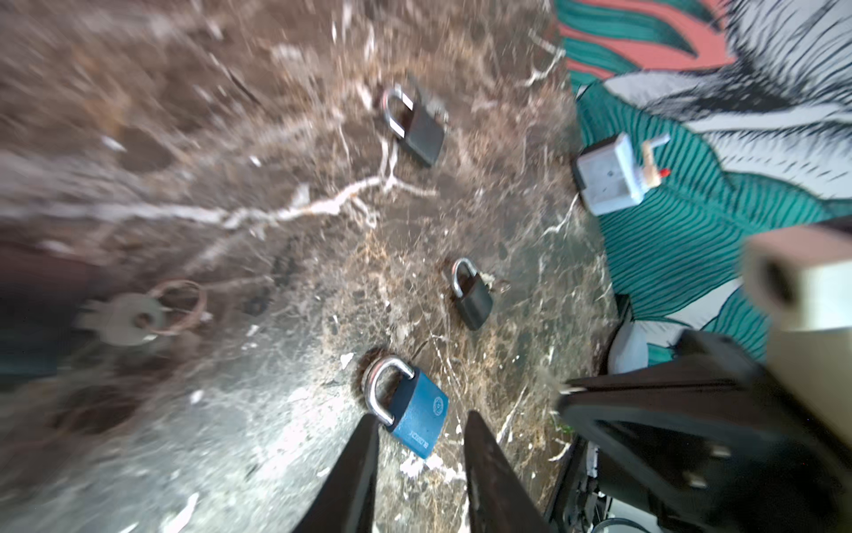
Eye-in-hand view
Query: Between the silver key at pixel (x=125, y=319) and the black padlock at pixel (x=475, y=302), which has the larger pixel column number, counting from the image's left edge: the silver key at pixel (x=125, y=319) or the black padlock at pixel (x=475, y=302)?
Result: the black padlock
Query: To increase the gap between the black padlock at pixel (x=475, y=302) and the silver key at pixel (x=125, y=319) by moving only the black padlock at pixel (x=475, y=302), do I sweep it right or left in the image?
Result: right
Query: Making a collage where they overlap and the real depth order is kept, which of the silver key at pixel (x=125, y=319) or the black padlock at pixel (x=475, y=302) goes behind?
Result: the black padlock
Query: Does the silver key at pixel (x=125, y=319) fail to be nearer the camera than the black padlock at pixel (x=475, y=302)?
Result: no
